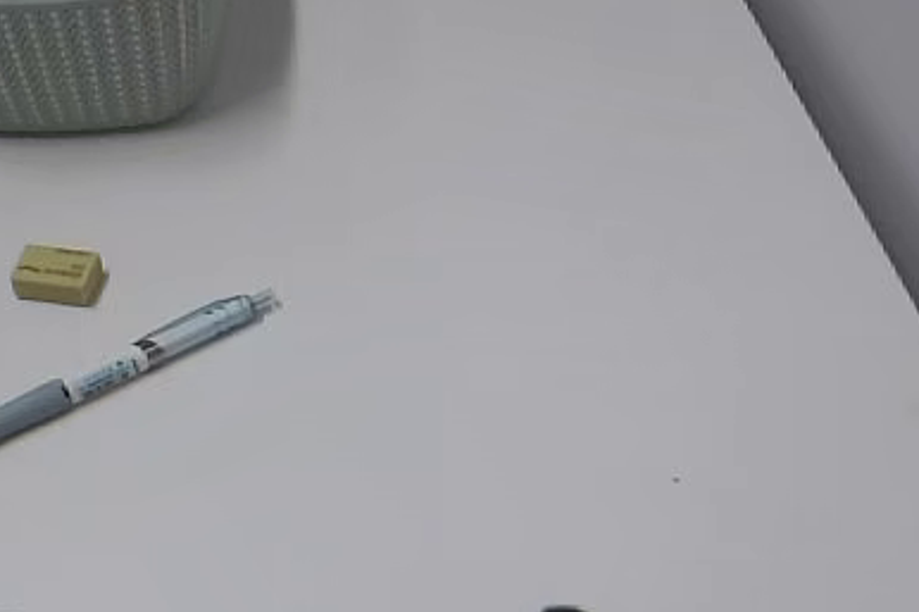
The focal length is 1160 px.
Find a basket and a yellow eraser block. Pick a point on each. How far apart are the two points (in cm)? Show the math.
Basket: pixel (82, 29), depth: about 47.9 cm
Yellow eraser block: pixel (65, 277), depth: about 46.1 cm
Gap in the image plane: about 10.4 cm
Depth gap = 47.9 - 46.1 = 1.8 cm
Straight-line distance = sqrt(gap in the image plane^2 + depth gap^2) = sqrt(10.4^2 + 1.8^2) = 10.6 cm
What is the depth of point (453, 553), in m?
0.387
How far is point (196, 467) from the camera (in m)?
0.413
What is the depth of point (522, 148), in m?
0.511
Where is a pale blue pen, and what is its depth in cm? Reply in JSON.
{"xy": [208, 325], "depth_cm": 44.7}
